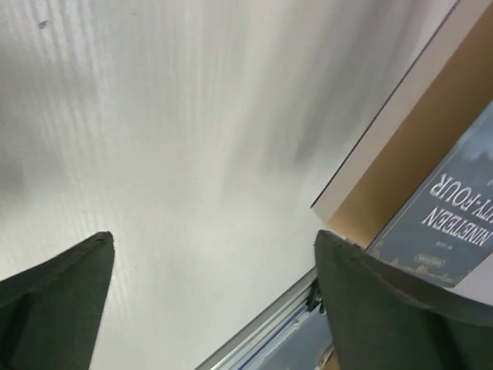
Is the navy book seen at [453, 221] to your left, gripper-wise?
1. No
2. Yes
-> 1.
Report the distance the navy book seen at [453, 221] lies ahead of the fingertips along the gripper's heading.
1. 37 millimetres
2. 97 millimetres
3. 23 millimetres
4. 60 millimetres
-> 4.
